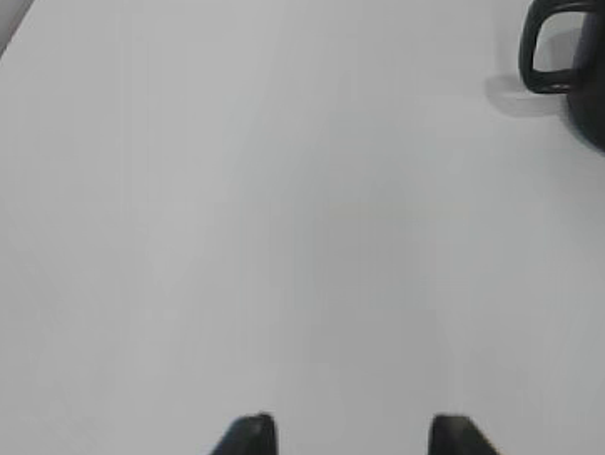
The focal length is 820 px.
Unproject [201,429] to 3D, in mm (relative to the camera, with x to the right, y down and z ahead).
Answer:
(-39, 79, 320)

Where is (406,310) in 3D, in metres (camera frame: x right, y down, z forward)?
(0.045, 0.036, 0.351)

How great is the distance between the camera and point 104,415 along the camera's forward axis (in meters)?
0.33

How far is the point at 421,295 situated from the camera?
14.01 inches

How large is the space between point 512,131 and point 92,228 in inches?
8.57

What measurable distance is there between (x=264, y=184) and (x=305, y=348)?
10.4cm

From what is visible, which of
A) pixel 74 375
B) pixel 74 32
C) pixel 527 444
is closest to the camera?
pixel 527 444

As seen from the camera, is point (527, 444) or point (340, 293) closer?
point (527, 444)

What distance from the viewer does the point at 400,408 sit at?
1.042 ft

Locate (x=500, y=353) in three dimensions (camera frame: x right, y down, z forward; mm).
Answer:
(81, 51, 331)

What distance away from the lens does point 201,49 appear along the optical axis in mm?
502

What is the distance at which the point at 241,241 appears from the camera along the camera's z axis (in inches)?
15.27

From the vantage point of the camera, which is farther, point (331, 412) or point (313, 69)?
point (313, 69)

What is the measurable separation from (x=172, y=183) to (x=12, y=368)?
12.2cm

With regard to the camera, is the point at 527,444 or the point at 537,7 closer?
the point at 527,444

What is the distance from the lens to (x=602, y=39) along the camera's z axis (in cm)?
37.8

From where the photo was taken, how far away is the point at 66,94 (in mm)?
481

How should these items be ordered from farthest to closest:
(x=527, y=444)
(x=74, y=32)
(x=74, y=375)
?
(x=74, y=32) > (x=74, y=375) > (x=527, y=444)

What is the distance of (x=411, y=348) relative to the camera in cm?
33.7

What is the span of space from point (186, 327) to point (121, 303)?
0.04 metres

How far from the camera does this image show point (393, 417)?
315mm

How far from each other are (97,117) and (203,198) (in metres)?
0.10

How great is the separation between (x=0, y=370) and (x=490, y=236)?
0.22 metres
